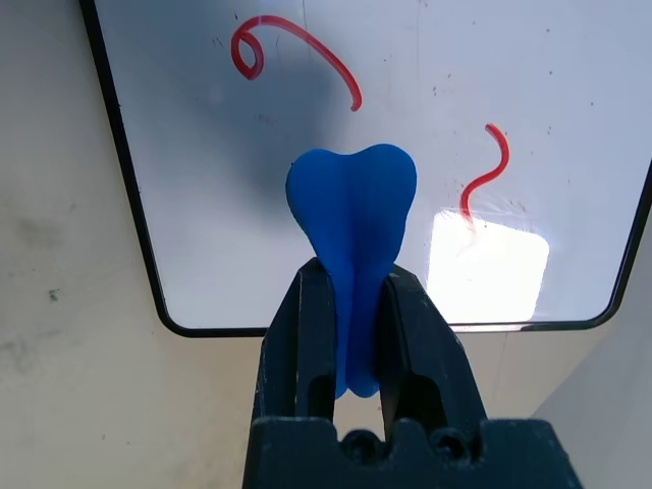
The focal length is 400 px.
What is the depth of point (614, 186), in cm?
17.2
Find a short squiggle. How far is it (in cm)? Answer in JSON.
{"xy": [502, 160], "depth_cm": 16.6}
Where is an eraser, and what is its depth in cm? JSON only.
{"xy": [351, 219], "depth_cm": 10.5}
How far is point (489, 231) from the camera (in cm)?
17.9
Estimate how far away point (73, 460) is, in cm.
18.1
